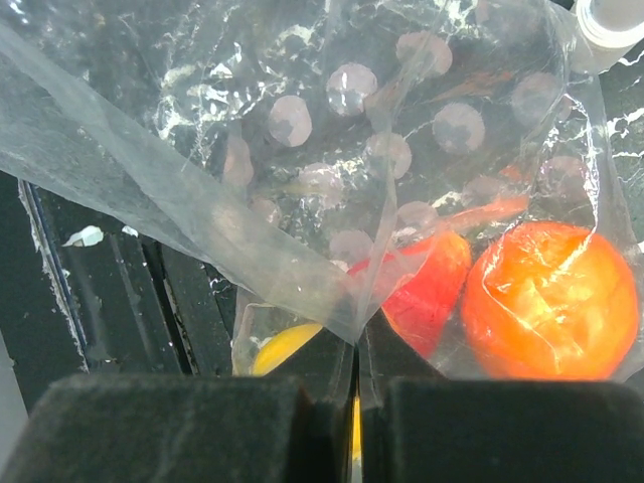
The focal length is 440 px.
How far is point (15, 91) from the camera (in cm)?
26.6
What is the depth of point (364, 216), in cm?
24.3
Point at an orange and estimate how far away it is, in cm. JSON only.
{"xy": [549, 299], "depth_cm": 18.1}
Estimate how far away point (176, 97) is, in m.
0.268
